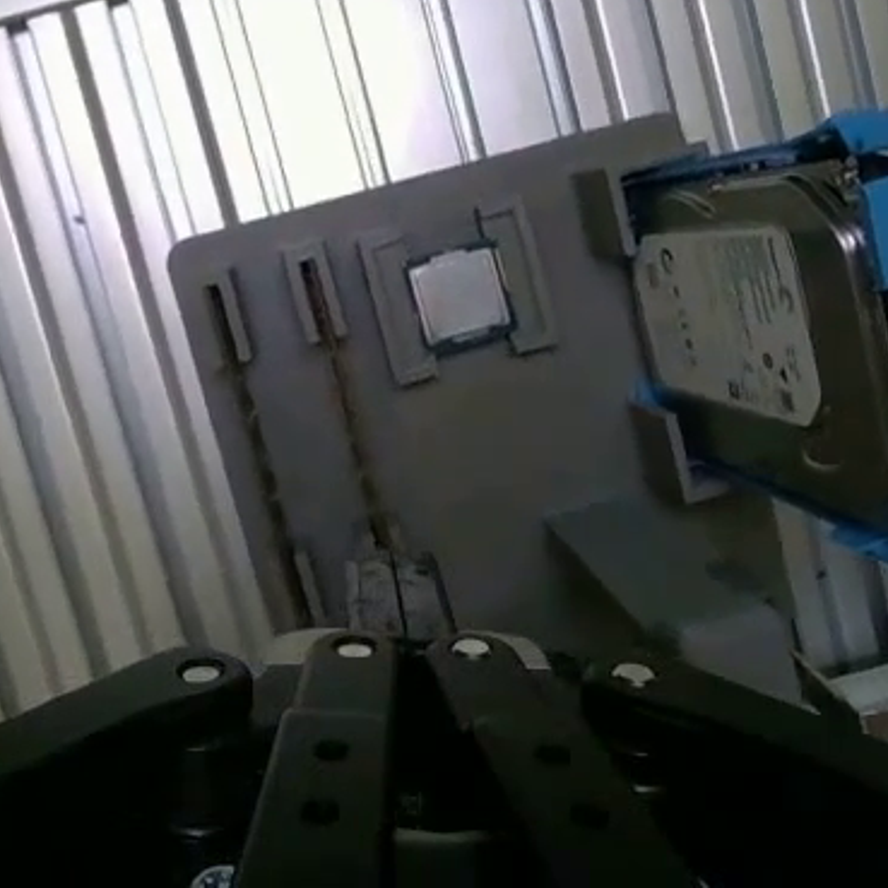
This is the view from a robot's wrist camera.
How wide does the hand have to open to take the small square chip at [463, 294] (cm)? roughly 3.4cm
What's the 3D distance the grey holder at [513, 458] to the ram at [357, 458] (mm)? roughly 62mm
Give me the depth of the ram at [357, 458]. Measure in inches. roughly 14.7in
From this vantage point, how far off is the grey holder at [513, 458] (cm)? roughly 37.5cm
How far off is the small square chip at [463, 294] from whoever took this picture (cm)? roughly 35.8cm
